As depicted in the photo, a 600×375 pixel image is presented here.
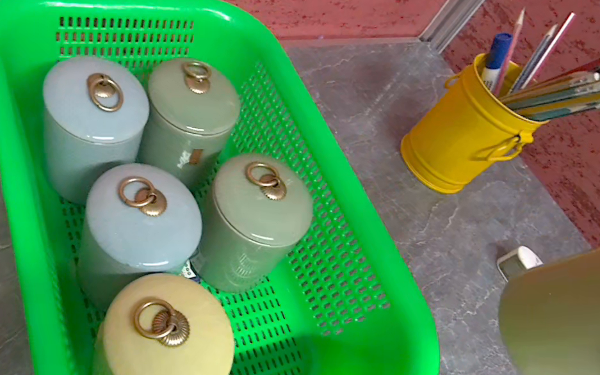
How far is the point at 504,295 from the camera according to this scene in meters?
0.319

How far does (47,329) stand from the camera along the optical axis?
194mm

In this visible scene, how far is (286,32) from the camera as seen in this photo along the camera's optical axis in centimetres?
68.1

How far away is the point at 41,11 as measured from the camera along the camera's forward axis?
0.332 m

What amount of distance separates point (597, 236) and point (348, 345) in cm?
53.1

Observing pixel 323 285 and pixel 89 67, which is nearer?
pixel 89 67

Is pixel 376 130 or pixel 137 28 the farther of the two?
pixel 376 130

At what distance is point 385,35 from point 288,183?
55.5 cm

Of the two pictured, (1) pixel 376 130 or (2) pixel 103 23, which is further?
(1) pixel 376 130

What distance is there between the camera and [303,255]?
39.6cm

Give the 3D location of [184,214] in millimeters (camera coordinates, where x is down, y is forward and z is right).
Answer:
(17, 283, -78)

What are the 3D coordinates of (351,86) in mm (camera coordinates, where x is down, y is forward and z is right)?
(-123, 653, 59)

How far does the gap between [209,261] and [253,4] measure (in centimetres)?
37.8

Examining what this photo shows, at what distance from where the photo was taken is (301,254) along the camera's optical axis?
39.6 centimetres

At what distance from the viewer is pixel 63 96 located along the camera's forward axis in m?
0.288

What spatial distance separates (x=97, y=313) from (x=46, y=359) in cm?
11.9

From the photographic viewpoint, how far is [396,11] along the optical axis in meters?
0.788
